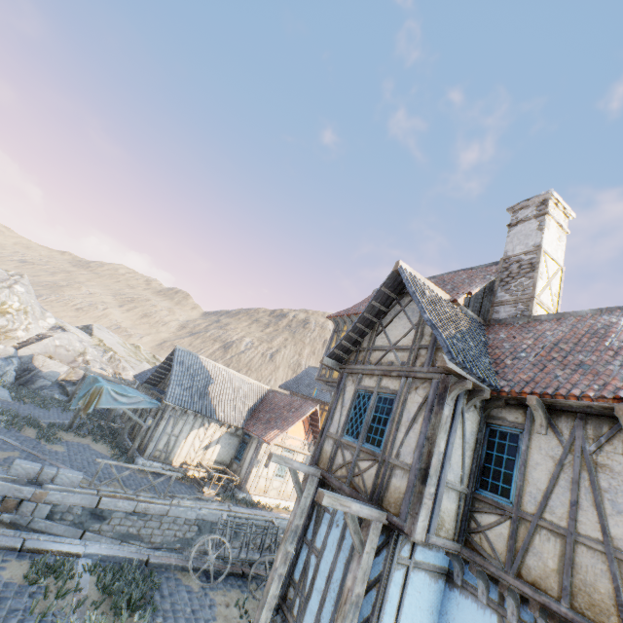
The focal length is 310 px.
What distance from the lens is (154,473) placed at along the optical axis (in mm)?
16016

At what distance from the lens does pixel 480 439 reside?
6379 millimetres

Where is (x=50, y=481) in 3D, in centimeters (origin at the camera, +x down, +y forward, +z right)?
(578, 1059, -889)

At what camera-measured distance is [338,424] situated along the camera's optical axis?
866 cm

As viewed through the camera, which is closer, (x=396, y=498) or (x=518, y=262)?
(x=396, y=498)

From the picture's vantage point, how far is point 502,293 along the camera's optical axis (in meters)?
10.1

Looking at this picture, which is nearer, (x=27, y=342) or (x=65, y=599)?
(x=65, y=599)

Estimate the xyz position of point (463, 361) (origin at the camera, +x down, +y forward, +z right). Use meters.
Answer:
(0.96, 5.96, 2.92)

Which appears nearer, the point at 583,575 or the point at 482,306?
the point at 583,575

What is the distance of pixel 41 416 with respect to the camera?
58.4 feet

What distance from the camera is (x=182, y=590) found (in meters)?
8.28

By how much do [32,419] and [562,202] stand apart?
2528cm

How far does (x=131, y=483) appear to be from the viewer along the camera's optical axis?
13.7 meters

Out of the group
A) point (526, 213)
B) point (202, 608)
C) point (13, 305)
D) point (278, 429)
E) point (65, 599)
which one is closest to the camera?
point (65, 599)

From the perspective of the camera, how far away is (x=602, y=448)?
480 centimetres

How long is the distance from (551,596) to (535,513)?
1.02 meters

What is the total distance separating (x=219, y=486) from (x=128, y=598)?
973cm

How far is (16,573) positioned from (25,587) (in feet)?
1.62

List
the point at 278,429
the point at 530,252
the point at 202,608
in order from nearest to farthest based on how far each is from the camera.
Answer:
1. the point at 202,608
2. the point at 530,252
3. the point at 278,429

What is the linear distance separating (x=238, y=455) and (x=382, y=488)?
15058 millimetres

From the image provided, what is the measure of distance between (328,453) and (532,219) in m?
10.0

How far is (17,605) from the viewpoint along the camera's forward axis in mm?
6000

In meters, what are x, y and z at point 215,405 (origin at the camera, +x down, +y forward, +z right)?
(5.75, 19.06, -5.87)
